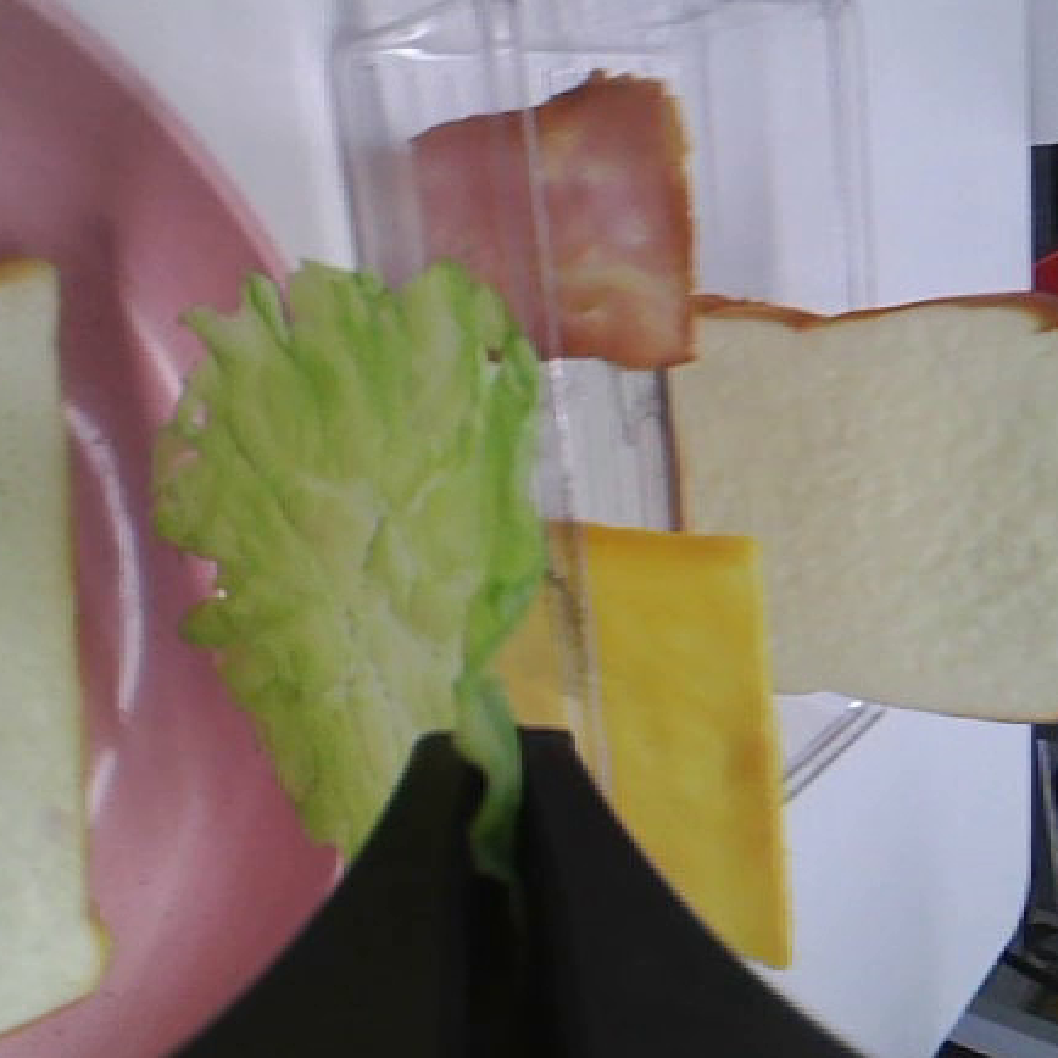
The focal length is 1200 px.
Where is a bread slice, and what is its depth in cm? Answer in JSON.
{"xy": [995, 496], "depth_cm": 27.8}
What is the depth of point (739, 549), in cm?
20.0
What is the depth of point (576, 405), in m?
0.297
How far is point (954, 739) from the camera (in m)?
0.528
